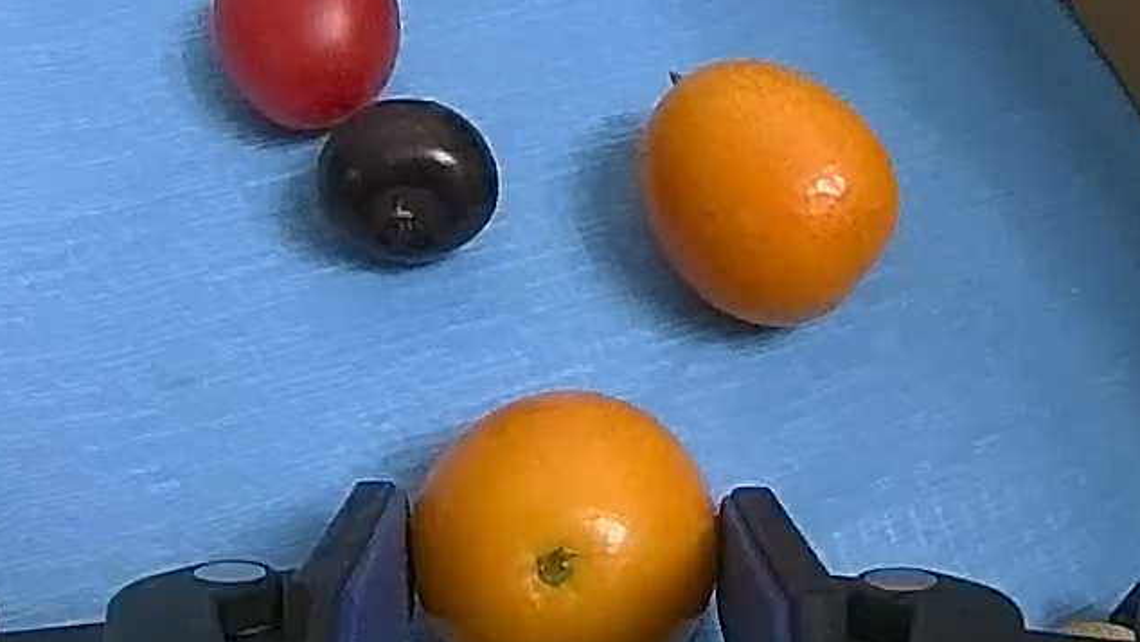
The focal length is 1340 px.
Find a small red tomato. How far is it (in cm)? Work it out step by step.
Location: (306, 20)
Edge pixels: (213, 26), (398, 26)
Size in the image = 398 - 213 = 185 px
Actual size ≈ 3.1 cm
Distance = focal length × actual size / size in the image = 1340 × 3.1 / 185 = 22.5 cm
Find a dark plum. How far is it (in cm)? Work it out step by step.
Location: (407, 173)
Edge pixels: (317, 181), (497, 181)
Size in the image = 497 - 317 = 180 px
Actual size ≈ 2.7 cm
Distance = focal length × actual size / size in the image = 1340 × 2.7 / 180 = 20.1 cm
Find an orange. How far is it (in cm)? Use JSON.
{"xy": [567, 554], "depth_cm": 13.7}
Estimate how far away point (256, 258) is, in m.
0.208
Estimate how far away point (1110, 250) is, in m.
0.223
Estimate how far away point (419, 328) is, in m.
0.203
